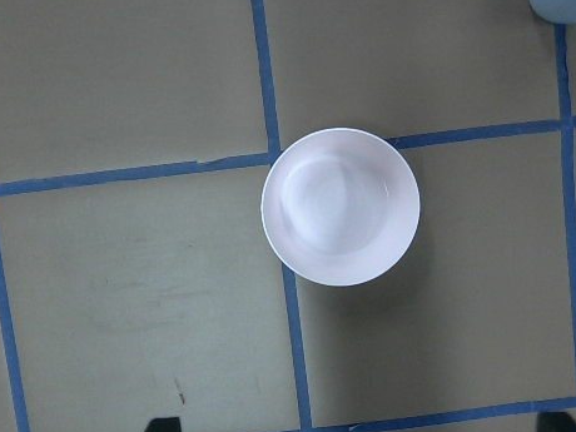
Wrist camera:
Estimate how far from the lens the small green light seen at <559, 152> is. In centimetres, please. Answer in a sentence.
I can't tell, because I don't see any small green light.
Point to the pale pink bowl, then give the depth in centimetres.
<338, 208>, 47.9 cm
What distance separates point <268, 309> from point <542, 390>? In centimetres, please. Tell me briefly.
distance from point <268, 309> to point <542, 390> is roughly 24.6 cm
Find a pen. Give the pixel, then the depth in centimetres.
This image doesn't seem to have a pen in it.
Let me know the depth of point <380, 251>. In centimetres, please. Tell me briefly.
Point <380, 251> has a depth from the camera of 46.1 cm.
